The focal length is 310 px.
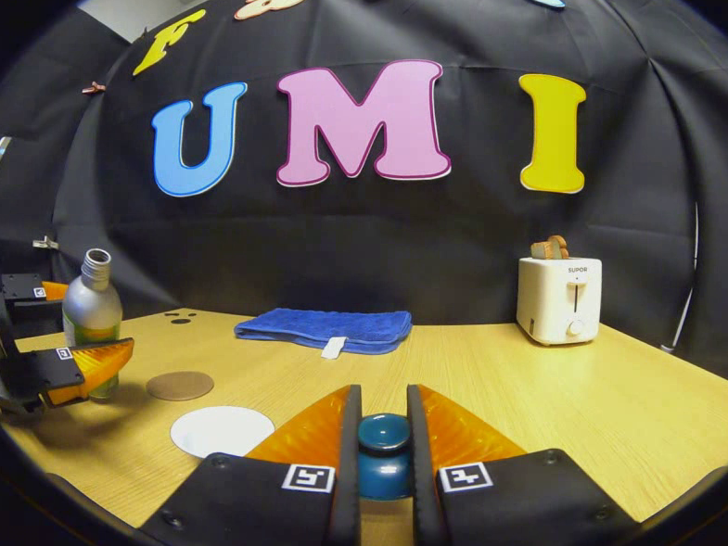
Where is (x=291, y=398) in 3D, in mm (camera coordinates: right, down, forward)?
(-92, 178, 333)

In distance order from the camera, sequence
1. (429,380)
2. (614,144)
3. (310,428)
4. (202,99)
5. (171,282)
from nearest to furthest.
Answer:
1. (310,428)
2. (429,380)
3. (614,144)
4. (202,99)
5. (171,282)

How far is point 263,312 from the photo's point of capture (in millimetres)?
754

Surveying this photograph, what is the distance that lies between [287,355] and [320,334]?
3.62 inches

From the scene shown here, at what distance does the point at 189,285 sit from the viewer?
2.515 ft

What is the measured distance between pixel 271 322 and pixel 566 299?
59.7 cm

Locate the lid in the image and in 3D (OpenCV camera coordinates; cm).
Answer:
(382,456), at (0.6, 7.9, 9.3)

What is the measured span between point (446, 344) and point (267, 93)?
0.75 meters

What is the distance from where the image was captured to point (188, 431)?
164mm

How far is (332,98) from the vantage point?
54.3cm

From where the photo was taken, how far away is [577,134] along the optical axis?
0.46 meters

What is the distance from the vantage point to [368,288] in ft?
2.23

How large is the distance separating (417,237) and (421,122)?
283 mm

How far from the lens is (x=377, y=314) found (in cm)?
68.0

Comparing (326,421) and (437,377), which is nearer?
(326,421)

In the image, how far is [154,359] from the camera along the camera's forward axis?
40.9cm

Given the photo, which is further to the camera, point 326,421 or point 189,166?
point 189,166

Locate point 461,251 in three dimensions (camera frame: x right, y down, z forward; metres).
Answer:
(0.212, -0.052, 0.618)
